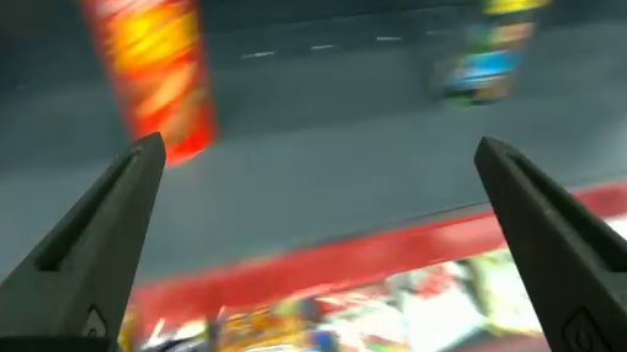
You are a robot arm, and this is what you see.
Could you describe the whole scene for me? Two dark gripper fingers frame a blurry view of a dark grey surface. A red and yellow cylindrical package is at the upper left, and a smaller multicoloured item is at the upper right. Along the bottom, a red edge runs above a row of colourful packets.
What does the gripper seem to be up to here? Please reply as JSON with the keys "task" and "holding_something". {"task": "possibly moving around a dark surface to pick up or sort packaged goods", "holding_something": false}
What is the distance between the camera and the red can @ [145, 43], in millimeters? A rough figure will do. Just the number. 307
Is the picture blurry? Yes, it's quite blurry.
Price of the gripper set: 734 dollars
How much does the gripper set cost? 734 dollars
